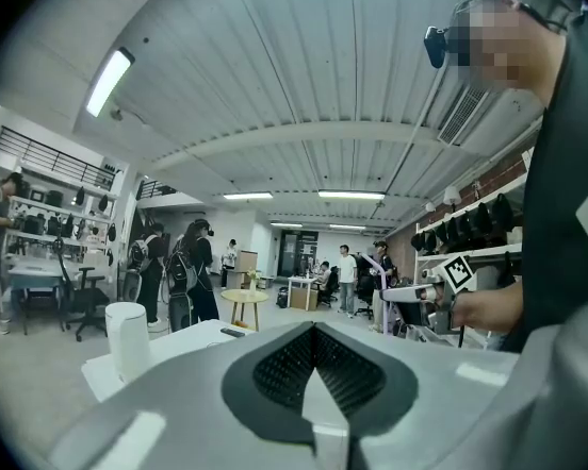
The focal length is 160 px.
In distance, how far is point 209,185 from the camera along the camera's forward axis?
13.252 feet

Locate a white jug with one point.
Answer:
(129, 339)

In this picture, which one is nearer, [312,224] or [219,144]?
[219,144]

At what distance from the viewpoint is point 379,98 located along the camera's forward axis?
48.08 inches

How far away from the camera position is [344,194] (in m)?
2.696

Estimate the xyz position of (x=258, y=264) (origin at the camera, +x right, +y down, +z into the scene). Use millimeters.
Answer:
(-1105, 895, 4886)

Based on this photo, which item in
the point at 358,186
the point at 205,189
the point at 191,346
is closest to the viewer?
the point at 191,346

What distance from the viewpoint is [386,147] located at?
6.159 ft

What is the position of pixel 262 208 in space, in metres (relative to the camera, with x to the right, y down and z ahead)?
(-1.049, -0.870, 5.334)

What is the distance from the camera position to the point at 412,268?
3.196 m

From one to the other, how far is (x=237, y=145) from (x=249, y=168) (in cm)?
91.8

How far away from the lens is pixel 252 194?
10.646 feet

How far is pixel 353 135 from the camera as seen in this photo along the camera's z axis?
1644mm

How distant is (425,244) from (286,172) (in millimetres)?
2678

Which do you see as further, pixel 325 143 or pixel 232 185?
pixel 232 185

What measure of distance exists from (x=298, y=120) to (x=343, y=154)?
88.6 cm

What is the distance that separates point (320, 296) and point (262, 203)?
3190 millimetres

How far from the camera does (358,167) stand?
8.215 feet
